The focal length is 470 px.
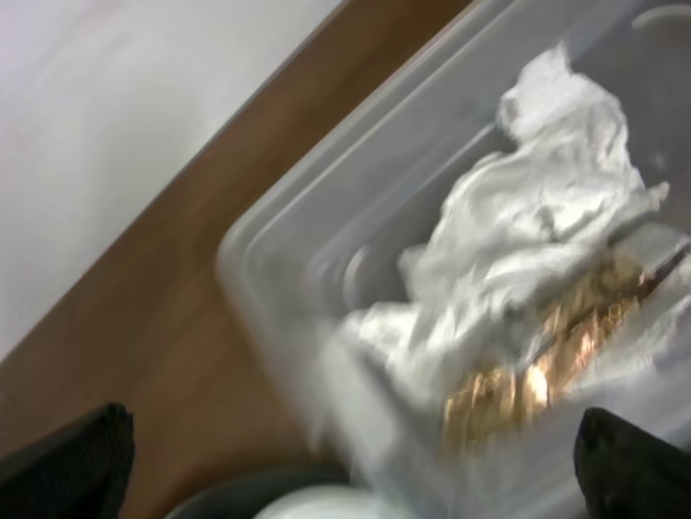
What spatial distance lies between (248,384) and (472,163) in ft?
0.736

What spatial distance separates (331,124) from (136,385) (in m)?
0.264

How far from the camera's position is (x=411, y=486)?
0.217 m

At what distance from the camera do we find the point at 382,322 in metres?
0.296

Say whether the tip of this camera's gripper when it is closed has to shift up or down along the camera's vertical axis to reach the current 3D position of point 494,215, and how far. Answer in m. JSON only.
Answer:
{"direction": "up", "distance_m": 0.061}

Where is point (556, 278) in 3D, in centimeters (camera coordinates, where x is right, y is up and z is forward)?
(11.5, -1.1, 25.3)

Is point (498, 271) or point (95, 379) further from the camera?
point (95, 379)

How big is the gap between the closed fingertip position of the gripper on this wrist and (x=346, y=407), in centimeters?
13.7

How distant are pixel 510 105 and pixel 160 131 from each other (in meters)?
0.254

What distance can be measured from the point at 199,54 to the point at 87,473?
31.2 cm

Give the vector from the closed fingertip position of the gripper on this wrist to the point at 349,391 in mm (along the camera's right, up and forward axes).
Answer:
(1, -35, 152)

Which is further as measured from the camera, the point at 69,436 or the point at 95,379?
the point at 95,379

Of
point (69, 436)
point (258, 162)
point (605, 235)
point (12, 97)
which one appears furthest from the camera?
point (258, 162)

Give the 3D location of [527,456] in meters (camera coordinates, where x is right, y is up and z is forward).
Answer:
(0.105, -0.114, 0.267)

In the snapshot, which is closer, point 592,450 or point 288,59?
point 592,450

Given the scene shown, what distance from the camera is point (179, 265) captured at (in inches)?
15.37

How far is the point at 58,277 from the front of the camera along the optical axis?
408 mm

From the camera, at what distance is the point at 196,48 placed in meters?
0.322

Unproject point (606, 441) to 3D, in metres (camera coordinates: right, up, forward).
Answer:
(0.047, -0.033, 0.083)

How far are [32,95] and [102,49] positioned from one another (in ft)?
0.163

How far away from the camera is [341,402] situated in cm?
22.6

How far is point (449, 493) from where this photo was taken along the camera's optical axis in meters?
0.275

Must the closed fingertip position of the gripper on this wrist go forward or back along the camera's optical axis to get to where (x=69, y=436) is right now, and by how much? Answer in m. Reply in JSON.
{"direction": "back", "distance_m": 0.018}

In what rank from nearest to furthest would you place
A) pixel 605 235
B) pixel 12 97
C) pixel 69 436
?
pixel 69 436
pixel 605 235
pixel 12 97

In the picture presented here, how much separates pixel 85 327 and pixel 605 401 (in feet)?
1.341

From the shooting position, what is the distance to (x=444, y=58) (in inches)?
10.88

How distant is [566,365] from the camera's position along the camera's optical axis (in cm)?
24.4
